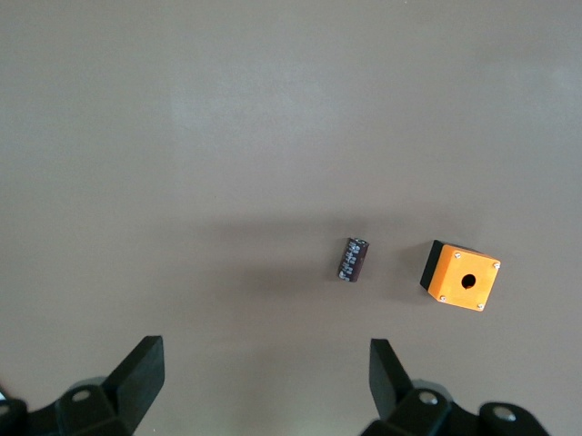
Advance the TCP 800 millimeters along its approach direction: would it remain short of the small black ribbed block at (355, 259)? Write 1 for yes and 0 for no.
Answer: 0
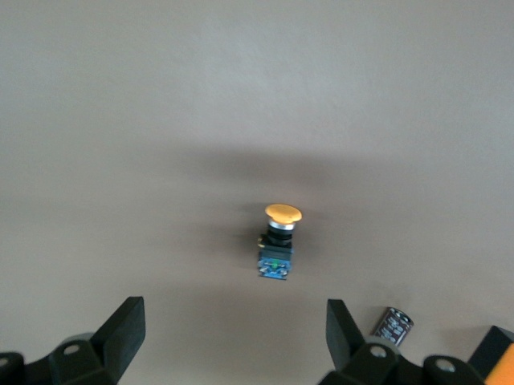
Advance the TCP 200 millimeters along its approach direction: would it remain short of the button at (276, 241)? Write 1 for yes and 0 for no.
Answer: 0
